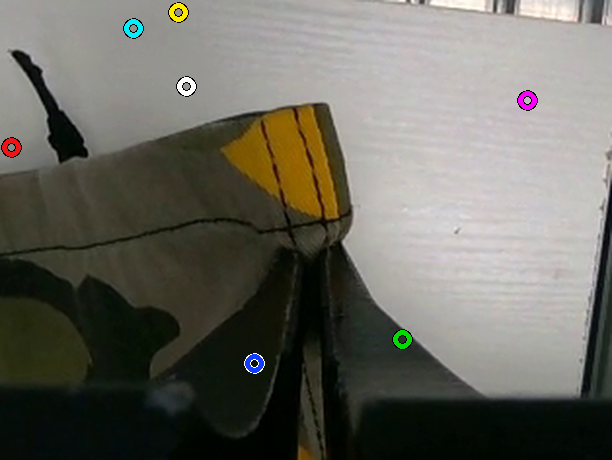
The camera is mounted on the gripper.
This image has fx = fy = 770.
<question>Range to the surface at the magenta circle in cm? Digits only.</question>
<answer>23</answer>
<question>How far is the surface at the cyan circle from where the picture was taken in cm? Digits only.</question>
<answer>23</answer>
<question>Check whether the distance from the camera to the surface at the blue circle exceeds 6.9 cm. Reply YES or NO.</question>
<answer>YES</answer>
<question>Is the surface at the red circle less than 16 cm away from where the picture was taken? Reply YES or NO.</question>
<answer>NO</answer>
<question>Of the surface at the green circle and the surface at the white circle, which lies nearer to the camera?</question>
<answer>surface at the green circle</answer>
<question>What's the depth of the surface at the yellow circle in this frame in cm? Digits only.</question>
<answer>22</answer>
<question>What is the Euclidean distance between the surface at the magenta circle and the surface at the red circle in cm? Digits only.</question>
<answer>16</answer>
